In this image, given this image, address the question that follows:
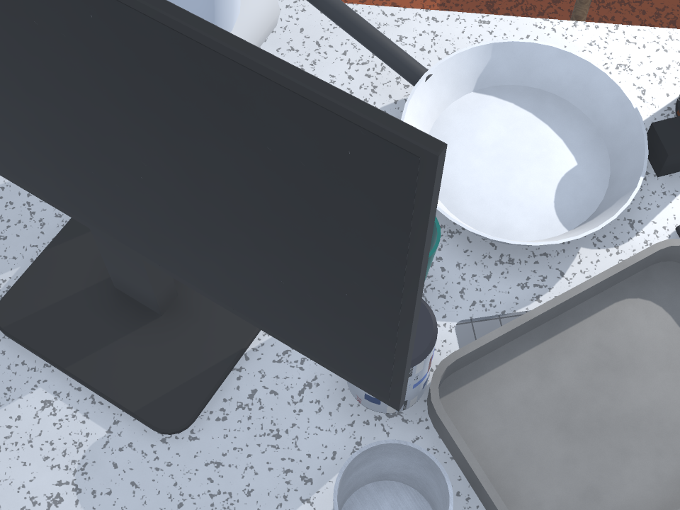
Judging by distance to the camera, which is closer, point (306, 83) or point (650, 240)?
point (306, 83)

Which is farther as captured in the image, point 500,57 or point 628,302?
point 500,57

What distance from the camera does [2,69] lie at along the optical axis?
682 mm

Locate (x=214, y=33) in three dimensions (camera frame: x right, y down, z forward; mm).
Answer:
(-60, -106, 503)

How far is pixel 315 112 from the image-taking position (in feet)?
1.643

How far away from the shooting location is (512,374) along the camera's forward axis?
94.5 cm

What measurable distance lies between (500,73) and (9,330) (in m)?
0.550

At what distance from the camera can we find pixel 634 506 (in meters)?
0.890

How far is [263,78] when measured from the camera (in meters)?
0.503

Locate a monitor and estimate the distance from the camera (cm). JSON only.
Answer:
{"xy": [205, 207], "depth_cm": 67.3}

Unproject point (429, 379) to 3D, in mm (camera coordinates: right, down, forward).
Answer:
(81, 112, 946)

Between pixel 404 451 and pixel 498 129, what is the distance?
391 millimetres

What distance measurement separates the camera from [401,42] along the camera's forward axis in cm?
112.6

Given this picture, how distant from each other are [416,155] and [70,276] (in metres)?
0.582

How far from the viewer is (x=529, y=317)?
937 mm

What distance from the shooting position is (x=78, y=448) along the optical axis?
91.6 centimetres

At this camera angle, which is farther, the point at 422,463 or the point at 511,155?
the point at 511,155

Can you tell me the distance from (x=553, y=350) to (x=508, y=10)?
142.5 centimetres
